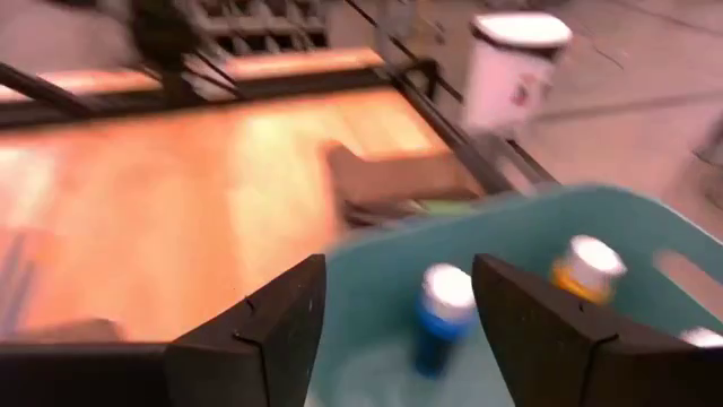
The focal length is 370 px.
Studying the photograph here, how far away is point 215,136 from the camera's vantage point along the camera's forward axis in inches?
20.44

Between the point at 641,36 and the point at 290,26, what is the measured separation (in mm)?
3664

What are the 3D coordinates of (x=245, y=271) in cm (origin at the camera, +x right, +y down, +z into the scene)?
(-11.2, 6.3, 34.8)

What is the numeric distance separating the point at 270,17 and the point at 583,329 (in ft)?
7.379

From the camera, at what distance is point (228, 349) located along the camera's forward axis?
0.051 meters

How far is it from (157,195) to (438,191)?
330 millimetres

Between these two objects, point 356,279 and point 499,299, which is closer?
point 499,299

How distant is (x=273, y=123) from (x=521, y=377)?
52.4 centimetres

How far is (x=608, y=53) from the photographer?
3.265 m

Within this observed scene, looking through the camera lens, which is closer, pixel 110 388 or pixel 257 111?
pixel 110 388

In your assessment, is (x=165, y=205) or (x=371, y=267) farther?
(x=165, y=205)

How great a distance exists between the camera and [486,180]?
42.6cm

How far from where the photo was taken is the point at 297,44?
2.104 metres

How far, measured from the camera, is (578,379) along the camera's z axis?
0.201ft

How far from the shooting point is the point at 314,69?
0.665 metres

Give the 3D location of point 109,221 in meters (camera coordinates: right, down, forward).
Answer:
(-0.274, 0.016, 0.389)

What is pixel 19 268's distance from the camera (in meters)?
0.339

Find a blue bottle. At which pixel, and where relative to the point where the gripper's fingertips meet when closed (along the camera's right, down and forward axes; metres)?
(443, 311), offset (0.039, 0.046, 0.115)
